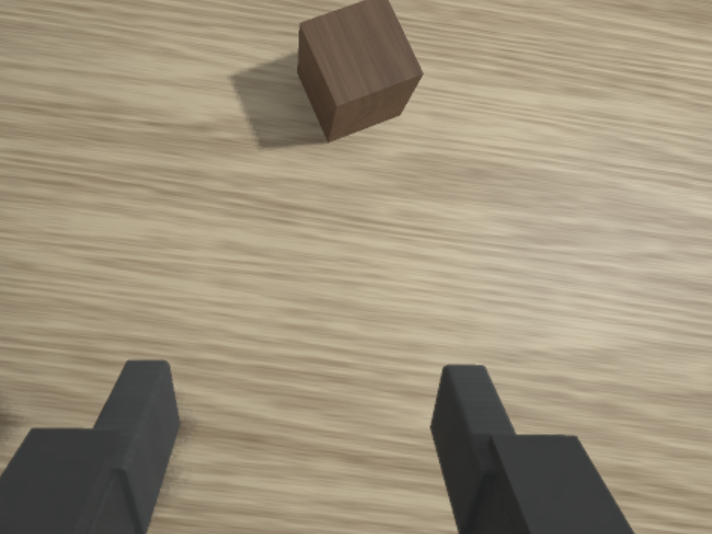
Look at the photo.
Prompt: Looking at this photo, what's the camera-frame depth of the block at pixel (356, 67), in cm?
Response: About 20.6 cm.

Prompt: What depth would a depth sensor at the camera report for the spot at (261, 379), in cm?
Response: About 22.6 cm.

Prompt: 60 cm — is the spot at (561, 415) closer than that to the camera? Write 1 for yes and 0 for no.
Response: 1

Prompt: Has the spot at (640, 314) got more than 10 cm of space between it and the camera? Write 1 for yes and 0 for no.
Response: 1

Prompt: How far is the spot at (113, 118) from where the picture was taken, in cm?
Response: About 22.9 cm.

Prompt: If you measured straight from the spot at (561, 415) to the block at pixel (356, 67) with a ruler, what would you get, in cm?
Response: About 20.1 cm.

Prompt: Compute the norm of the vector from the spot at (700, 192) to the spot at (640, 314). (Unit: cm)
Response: About 8.0 cm.

